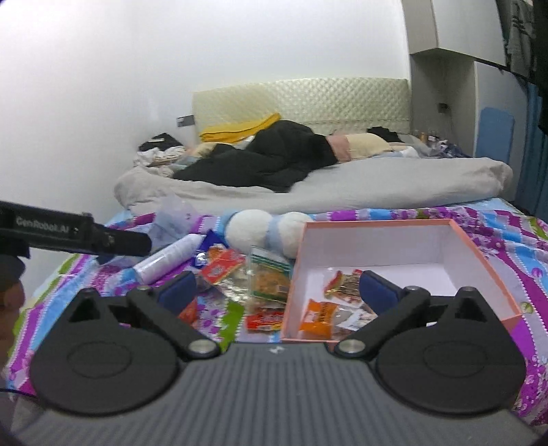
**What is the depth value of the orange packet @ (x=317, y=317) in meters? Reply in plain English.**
I'd say 0.40 metres.

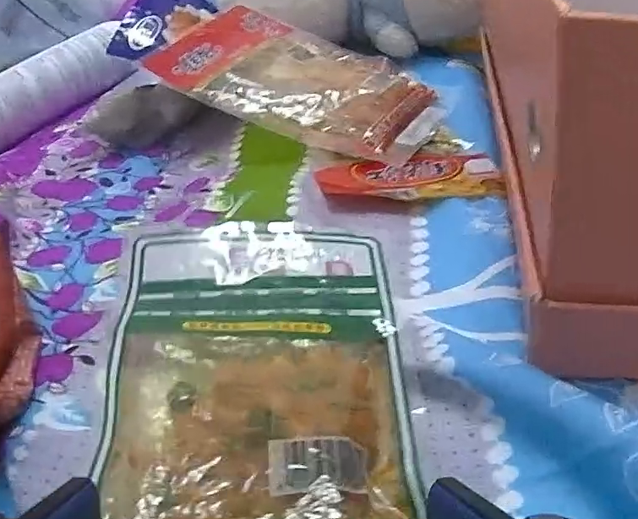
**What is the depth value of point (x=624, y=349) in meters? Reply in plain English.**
I'd say 0.19 metres.

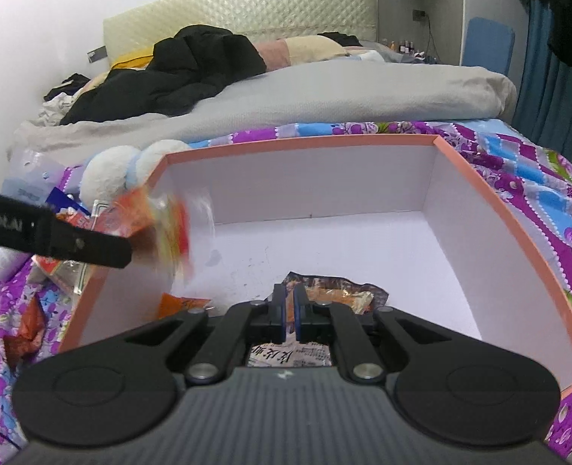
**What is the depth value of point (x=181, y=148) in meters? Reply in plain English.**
I'd say 0.35 metres.

